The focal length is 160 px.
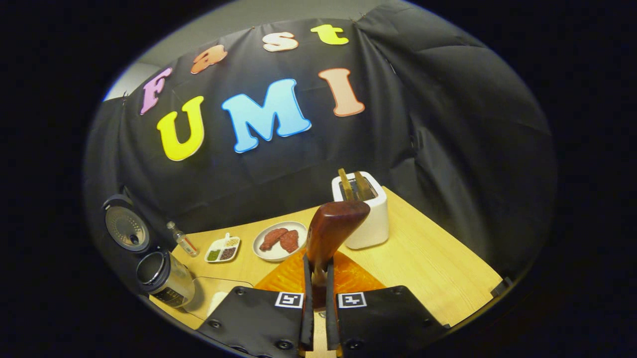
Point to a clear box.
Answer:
(211, 296)

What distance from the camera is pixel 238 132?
630 mm

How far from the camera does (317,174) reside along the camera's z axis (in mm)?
756

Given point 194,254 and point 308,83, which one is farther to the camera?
point 308,83

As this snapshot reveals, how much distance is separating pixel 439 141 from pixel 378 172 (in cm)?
37.9

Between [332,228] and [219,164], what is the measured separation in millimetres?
755

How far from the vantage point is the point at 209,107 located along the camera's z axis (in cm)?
55.4

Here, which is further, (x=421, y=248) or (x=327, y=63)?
(x=327, y=63)

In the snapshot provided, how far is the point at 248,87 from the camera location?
0.575 meters

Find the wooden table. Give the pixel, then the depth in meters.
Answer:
[438,268], 0.231 meters

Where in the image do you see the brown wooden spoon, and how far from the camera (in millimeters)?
(336, 228), 82 millimeters

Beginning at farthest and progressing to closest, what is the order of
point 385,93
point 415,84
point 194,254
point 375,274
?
1. point 385,93
2. point 415,84
3. point 194,254
4. point 375,274

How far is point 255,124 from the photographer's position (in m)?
0.636

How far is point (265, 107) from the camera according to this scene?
622 millimetres

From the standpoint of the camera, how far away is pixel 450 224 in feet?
1.730

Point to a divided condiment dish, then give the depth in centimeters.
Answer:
[222, 249], 48.9 centimeters

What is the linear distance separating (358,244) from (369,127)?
63.8 cm

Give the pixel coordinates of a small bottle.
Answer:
(182, 242)

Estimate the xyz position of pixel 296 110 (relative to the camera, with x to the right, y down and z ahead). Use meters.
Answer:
(-0.108, -0.367, 0.654)

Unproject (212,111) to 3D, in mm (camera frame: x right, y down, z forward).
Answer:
(-517, -383, 565)

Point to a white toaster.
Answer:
(365,219)

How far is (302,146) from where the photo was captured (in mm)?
706

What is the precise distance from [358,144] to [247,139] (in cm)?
52.8
